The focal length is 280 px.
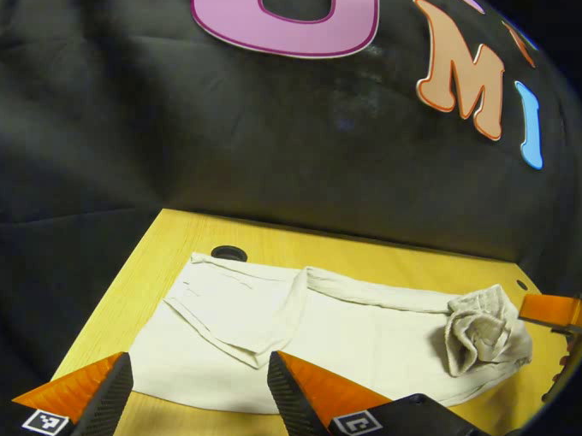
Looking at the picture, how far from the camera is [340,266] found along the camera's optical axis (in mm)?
477

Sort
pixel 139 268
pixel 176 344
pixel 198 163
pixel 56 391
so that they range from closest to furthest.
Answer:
pixel 56 391 → pixel 176 344 → pixel 139 268 → pixel 198 163

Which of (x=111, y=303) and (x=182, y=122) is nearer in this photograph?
(x=111, y=303)

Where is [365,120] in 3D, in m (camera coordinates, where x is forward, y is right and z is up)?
(0.440, 0.140, 0.187)

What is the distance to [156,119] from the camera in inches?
15.27

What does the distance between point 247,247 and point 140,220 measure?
224 mm

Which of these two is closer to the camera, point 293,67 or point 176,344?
point 176,344

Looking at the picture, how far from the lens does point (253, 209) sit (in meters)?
0.522

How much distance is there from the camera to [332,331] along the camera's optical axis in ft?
1.032

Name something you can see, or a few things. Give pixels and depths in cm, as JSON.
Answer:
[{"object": "black cloth wall", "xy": [212, 124], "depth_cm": 41.4}]

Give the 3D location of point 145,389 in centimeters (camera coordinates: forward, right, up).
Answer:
(17.0, -11.4, -17.3)

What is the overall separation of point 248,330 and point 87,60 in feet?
1.712

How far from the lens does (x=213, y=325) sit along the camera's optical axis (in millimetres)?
270

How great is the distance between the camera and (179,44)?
0.323m

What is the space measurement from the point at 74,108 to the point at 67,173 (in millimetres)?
138

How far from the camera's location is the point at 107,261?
0.464 m

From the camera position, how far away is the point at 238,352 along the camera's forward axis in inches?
9.49

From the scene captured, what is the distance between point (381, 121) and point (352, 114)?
0.187 ft
